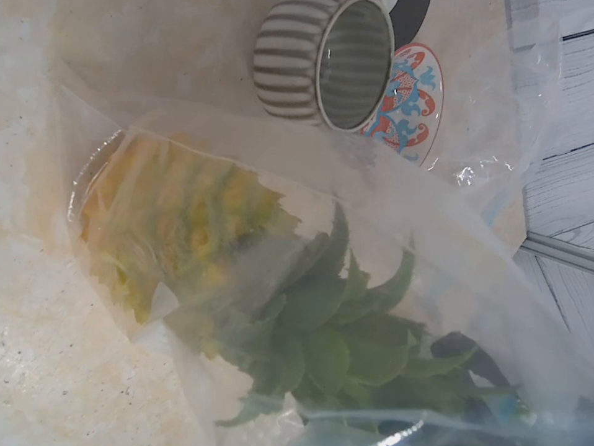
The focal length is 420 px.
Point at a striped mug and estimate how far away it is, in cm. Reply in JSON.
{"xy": [307, 56], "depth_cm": 27.4}
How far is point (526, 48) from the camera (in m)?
0.570
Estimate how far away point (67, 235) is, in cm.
28.6
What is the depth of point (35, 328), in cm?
29.3
